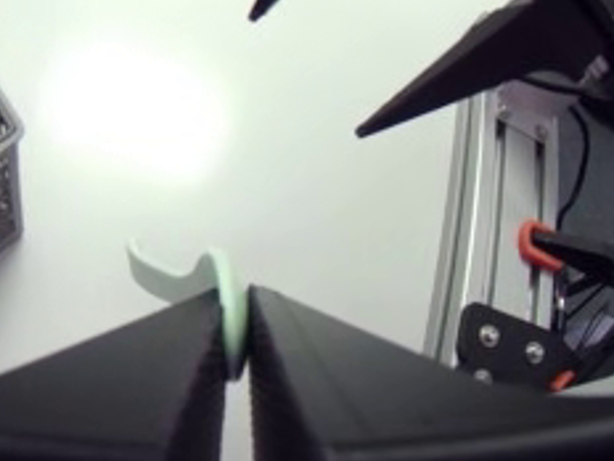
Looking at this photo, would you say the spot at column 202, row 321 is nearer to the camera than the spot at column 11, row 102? Yes
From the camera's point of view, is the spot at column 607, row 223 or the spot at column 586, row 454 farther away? spot at column 607, row 223
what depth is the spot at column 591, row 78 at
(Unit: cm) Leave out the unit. 20.7
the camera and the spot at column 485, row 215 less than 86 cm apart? Yes
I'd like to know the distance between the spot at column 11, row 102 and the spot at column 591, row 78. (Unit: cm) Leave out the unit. 32.7
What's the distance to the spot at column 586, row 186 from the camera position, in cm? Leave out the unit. 159.8
